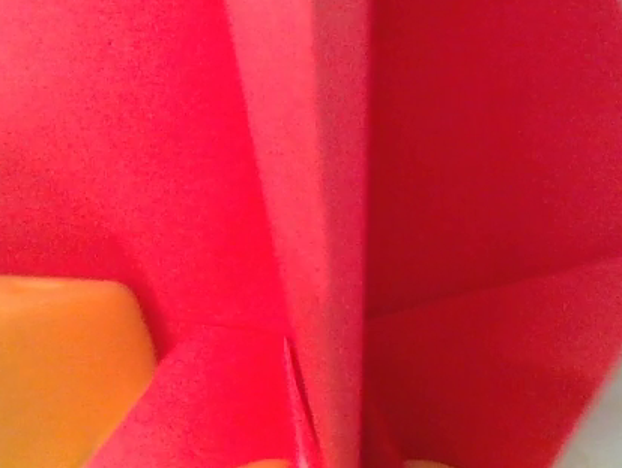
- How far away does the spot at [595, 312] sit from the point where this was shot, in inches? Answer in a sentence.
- Along the camera's viewing axis, the spot at [595, 312] is 2.9 inches out.
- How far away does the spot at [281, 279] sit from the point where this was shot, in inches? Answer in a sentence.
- Along the camera's viewing axis, the spot at [281, 279] is 3.5 inches out.
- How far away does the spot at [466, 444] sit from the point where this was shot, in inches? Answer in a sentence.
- Along the camera's viewing axis, the spot at [466, 444] is 3.3 inches out.
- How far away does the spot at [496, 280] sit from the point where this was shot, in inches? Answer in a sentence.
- Along the camera's viewing axis, the spot at [496, 280] is 3.0 inches out.
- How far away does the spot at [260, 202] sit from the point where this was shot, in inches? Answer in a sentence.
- Along the camera's viewing axis, the spot at [260, 202] is 3.4 inches out.
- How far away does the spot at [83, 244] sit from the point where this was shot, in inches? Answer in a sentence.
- Along the camera's viewing axis, the spot at [83, 244] is 3.7 inches out.
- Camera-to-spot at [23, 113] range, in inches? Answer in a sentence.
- The spot at [23, 113] appears at a camera distance of 3.6 inches.
